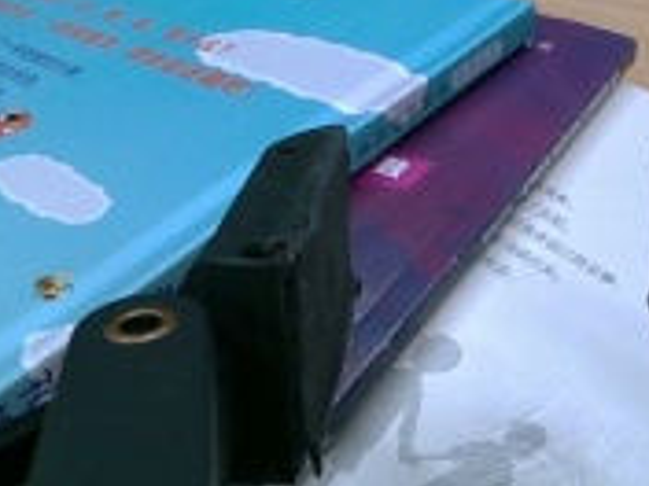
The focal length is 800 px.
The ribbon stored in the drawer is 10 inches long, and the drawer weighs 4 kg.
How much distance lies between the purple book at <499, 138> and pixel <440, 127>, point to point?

Roughly 0.6 inches.

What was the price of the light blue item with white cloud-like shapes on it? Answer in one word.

Unknown

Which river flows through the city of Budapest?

The Danube flows through Budapest.

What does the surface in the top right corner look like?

It looks like a light brown wooden surface.

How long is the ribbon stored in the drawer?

The ribbon is 10 inches long.

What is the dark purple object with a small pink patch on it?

It is a book with a dark purple cover.

